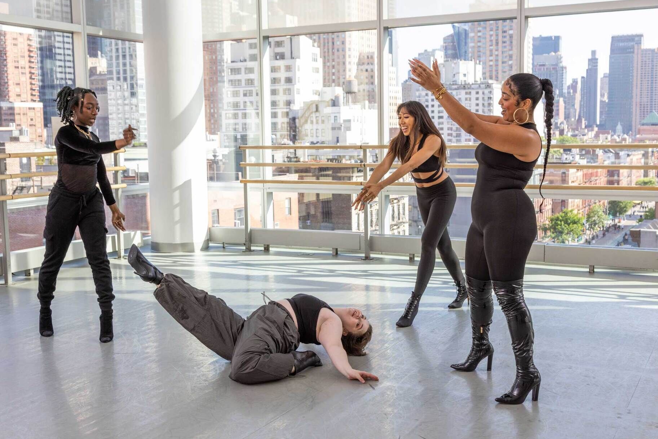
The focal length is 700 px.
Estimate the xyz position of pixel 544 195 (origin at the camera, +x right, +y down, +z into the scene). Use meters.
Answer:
(2.04, -0.23, 6.58)

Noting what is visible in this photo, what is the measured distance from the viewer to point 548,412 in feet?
10.0

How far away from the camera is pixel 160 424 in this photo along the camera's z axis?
3.00m

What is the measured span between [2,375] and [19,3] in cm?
433

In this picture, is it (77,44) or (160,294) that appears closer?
(160,294)

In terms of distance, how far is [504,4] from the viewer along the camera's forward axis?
6.69 metres

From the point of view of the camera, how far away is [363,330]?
12.1ft

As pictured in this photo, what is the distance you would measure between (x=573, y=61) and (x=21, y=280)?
5428 millimetres

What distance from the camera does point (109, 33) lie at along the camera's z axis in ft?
24.9

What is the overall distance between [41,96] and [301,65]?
2.71m

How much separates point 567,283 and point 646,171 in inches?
56.8

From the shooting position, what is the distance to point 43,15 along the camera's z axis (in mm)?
6916

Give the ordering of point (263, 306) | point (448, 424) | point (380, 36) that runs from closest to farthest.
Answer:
1. point (448, 424)
2. point (263, 306)
3. point (380, 36)

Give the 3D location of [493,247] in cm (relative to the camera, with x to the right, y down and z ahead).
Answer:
(72, 12, 305)

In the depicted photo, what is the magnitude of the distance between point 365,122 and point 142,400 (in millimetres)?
4756

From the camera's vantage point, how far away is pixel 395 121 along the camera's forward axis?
734cm

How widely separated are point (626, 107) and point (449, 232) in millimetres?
2047

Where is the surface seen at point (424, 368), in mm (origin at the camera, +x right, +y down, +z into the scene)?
(496, 774, 3654)

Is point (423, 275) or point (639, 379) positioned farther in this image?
point (423, 275)

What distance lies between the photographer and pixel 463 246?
21.8 ft

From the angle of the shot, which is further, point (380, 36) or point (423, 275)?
point (380, 36)

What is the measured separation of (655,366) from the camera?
11.8 ft

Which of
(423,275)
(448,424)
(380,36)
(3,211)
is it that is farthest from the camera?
(380,36)
